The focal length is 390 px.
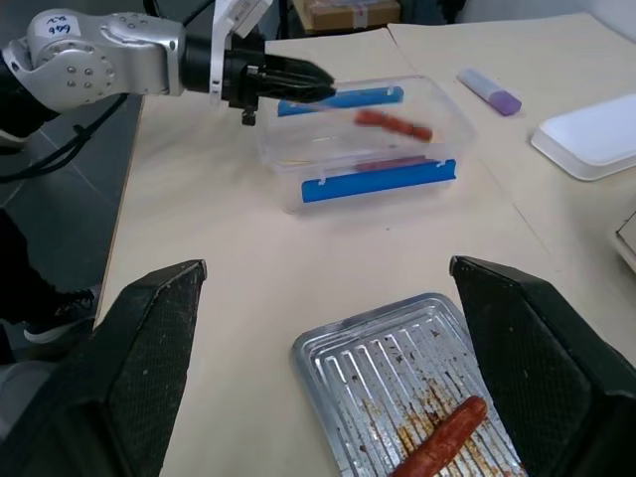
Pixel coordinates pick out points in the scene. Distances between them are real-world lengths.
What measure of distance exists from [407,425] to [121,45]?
346 millimetres

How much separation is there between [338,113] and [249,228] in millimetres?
181

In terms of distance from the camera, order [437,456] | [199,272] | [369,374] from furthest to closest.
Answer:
[369,374], [437,456], [199,272]

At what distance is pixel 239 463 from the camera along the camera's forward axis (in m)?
0.247

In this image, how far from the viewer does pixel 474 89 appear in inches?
21.57

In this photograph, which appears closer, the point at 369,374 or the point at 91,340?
the point at 91,340

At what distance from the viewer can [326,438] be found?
25.7cm

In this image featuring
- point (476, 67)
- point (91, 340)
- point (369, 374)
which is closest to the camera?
point (91, 340)

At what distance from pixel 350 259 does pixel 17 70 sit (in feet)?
0.986

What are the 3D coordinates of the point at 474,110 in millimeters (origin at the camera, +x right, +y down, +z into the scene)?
(222, -173, 520)

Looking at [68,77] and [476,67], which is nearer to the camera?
[68,77]

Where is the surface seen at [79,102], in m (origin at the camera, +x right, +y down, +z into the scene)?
(-0.186, -0.111, 0.316)

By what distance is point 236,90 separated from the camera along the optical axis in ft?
1.103

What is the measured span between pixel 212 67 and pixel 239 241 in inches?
6.00

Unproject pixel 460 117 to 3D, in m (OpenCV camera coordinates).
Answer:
(0.157, -0.125, 0.400)

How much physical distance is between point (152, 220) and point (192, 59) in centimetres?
15.5

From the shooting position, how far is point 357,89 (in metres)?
0.436

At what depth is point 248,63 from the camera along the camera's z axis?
1.066ft

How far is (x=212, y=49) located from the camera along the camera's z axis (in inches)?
12.36

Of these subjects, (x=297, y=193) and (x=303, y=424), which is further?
(x=297, y=193)

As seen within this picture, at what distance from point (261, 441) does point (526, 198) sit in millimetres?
351

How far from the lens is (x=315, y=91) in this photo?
0.360 metres

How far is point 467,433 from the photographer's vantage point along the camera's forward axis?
0.246m
